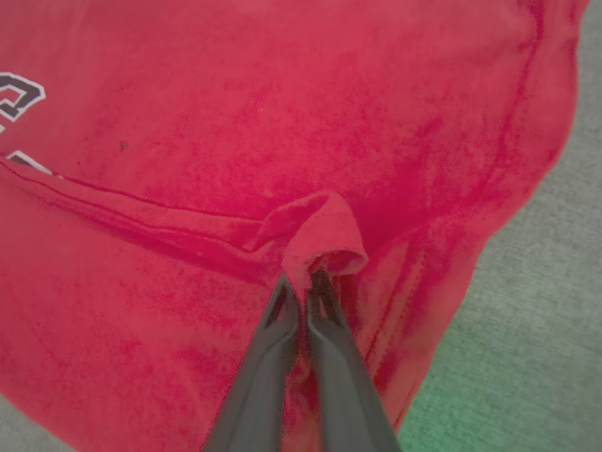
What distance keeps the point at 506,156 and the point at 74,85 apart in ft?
0.666

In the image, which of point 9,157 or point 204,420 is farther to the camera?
point 9,157

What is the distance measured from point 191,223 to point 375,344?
7.9 cm

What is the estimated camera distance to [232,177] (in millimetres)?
126

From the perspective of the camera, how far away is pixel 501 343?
10.1 cm

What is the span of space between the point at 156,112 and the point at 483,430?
0.177 metres

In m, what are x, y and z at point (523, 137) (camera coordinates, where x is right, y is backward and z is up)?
(0.083, -0.115, 0.033)

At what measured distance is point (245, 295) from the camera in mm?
111

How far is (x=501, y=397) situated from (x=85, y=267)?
0.158 m

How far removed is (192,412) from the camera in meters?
0.104

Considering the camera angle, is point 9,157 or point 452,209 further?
point 9,157

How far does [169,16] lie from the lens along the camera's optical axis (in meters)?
0.161

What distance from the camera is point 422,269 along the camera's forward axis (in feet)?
0.343

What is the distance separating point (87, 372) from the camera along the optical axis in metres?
0.113

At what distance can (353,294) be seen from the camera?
0.104 metres

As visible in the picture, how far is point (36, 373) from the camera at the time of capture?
0.116 meters

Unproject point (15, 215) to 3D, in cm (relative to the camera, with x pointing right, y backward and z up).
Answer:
(-12.6, -13.1, 0.5)

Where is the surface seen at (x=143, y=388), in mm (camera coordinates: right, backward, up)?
(-56, -109, -58)

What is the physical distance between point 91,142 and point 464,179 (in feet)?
0.533

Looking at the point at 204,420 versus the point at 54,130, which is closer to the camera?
the point at 204,420

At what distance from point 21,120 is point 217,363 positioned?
0.162 m
